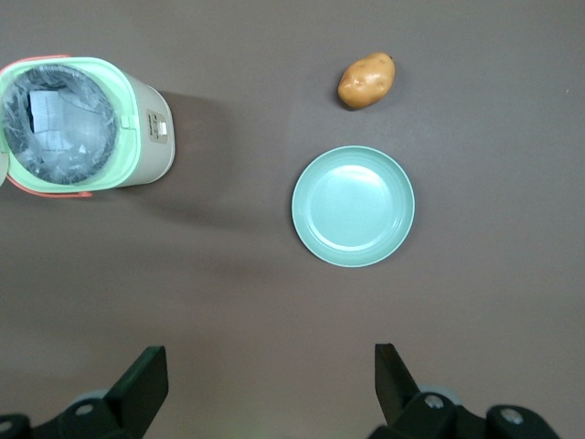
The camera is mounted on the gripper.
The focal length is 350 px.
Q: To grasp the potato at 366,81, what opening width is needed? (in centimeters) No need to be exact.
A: approx. 9 centimeters
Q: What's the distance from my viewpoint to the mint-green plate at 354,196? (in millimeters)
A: approx. 584 millimeters
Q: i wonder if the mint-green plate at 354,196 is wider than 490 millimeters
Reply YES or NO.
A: NO
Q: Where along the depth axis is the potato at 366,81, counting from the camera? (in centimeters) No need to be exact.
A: approx. 52 centimeters
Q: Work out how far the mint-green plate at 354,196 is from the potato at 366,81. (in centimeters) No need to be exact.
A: approx. 18 centimeters
